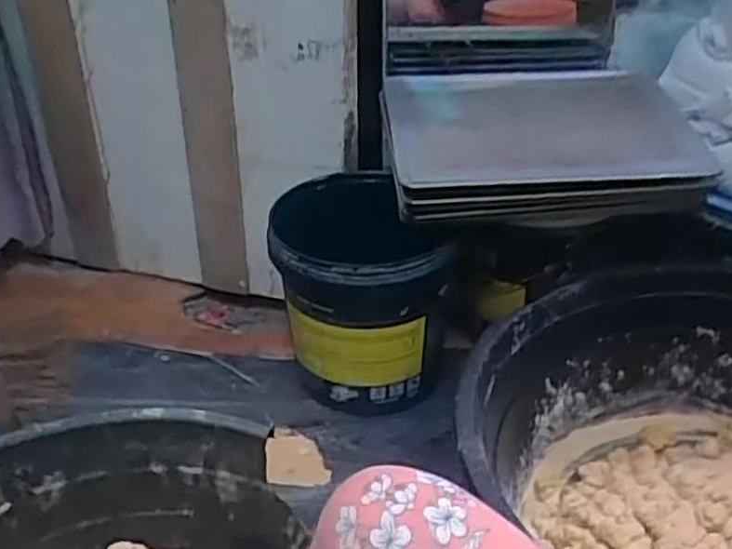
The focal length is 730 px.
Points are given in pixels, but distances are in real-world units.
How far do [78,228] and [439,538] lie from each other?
4.256 ft

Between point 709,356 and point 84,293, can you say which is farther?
point 84,293

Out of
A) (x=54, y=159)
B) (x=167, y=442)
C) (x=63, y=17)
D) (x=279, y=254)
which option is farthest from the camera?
(x=54, y=159)

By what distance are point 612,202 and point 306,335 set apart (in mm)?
512

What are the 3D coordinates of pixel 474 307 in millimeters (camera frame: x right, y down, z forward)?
(191, 58, 1276)

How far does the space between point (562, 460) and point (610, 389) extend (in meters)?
0.139

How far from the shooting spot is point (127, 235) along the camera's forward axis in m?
1.547

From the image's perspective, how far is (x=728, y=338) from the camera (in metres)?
1.109

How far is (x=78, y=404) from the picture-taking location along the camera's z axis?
127.6 cm

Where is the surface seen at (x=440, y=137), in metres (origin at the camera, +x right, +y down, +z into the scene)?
(0.107, -0.196, 1.046)

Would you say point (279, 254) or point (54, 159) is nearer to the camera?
point (279, 254)

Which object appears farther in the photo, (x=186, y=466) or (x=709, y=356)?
(x=709, y=356)

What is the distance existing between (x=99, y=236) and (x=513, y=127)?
94.5 cm

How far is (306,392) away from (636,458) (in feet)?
1.842

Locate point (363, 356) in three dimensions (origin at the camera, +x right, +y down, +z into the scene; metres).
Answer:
(-0.004, 0.129, 1.152)

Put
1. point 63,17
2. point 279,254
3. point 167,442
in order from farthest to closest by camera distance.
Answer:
point 63,17, point 279,254, point 167,442

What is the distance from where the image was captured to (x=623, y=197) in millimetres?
1029

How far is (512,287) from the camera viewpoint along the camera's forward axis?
1246 millimetres

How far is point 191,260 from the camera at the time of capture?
1.528 metres

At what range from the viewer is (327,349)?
3.811ft

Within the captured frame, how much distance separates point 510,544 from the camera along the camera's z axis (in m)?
0.481

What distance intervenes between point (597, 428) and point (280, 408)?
53.8 cm

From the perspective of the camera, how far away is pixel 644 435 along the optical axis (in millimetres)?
1147
